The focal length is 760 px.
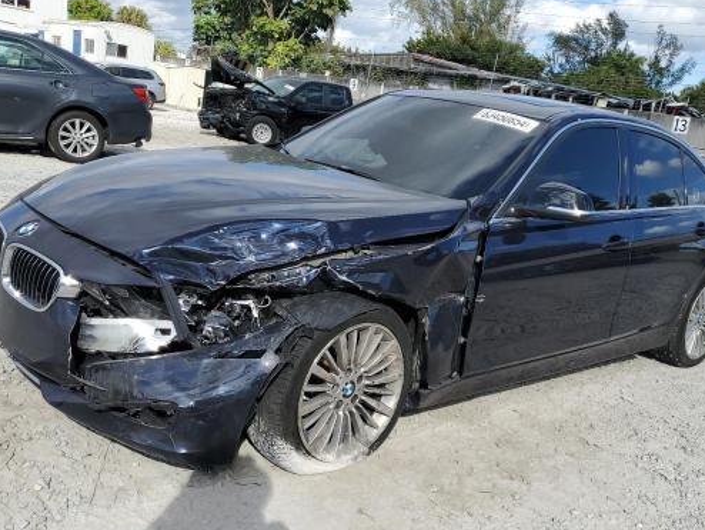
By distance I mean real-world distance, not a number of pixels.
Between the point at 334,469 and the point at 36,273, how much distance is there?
1.46 meters

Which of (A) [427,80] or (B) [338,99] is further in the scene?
(A) [427,80]

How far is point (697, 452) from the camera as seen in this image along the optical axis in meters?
4.08

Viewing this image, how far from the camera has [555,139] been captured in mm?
3959

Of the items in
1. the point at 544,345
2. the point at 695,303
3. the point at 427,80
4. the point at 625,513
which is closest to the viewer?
the point at 625,513

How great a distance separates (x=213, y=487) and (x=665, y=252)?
10.1 feet

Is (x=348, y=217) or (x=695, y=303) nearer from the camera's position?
(x=348, y=217)

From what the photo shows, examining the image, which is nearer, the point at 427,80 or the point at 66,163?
the point at 66,163

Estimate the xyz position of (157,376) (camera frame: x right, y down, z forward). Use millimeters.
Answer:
(-690, 395, 2724)

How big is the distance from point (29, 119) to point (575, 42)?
71481mm

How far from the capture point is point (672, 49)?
71465 mm

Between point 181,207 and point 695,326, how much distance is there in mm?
3892

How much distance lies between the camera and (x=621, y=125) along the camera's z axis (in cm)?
445

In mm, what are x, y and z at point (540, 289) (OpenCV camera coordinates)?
(952, 123, 3817)

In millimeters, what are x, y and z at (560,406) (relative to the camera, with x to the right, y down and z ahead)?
(1215, 827, 4398)

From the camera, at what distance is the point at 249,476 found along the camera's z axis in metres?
3.20

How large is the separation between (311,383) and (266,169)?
1252 mm

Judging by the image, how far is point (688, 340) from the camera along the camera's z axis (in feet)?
17.3

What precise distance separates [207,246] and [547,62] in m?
68.6

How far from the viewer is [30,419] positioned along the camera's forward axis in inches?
134

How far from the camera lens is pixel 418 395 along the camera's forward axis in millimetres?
3487

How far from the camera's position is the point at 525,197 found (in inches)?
145

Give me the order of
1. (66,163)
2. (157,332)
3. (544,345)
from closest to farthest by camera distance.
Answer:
(157,332) < (544,345) < (66,163)
